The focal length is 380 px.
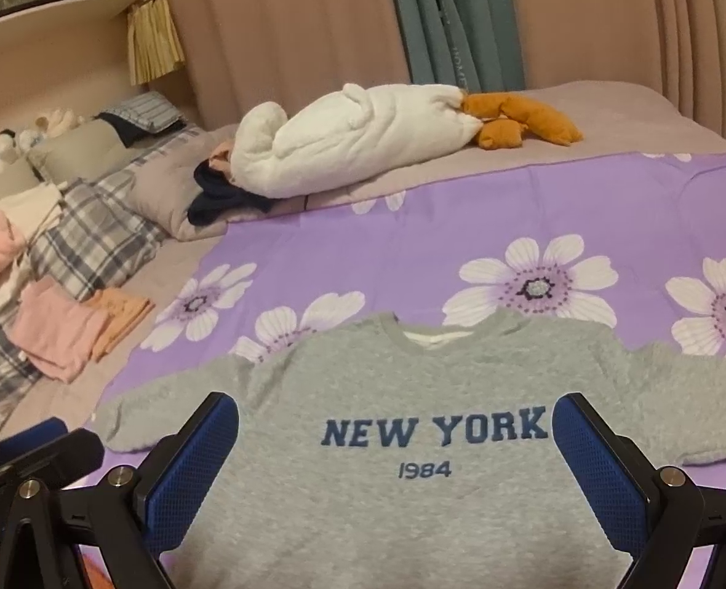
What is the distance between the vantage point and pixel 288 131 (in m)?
0.741

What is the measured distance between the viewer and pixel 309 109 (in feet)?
2.532

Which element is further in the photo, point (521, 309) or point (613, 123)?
point (613, 123)

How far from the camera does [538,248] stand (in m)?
0.535

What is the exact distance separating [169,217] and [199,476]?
1.046 m

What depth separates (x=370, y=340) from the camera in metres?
0.469

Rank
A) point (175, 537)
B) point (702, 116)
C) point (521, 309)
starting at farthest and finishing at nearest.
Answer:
point (702, 116), point (521, 309), point (175, 537)

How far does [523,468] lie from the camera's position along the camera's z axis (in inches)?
11.07

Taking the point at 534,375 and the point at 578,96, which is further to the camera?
the point at 578,96

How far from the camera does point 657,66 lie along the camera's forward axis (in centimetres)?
89.8

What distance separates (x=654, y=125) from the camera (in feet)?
2.208

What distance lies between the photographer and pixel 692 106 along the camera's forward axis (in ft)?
3.007

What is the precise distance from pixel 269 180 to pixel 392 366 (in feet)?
1.665

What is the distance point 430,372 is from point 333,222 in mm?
452

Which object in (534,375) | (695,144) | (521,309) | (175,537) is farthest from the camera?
(695,144)

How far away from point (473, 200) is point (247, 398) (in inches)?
19.54

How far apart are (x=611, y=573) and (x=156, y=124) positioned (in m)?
1.711

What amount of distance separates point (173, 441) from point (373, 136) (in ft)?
2.343

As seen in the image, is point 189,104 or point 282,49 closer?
point 282,49

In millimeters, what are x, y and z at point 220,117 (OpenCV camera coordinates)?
(-683, -820, 1557)

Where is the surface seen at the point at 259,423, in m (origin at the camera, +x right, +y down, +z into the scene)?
(-0.118, 0.146, 0.403)

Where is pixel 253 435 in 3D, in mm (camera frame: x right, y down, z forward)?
(-124, 156, 391)

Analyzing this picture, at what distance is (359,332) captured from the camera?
0.485m
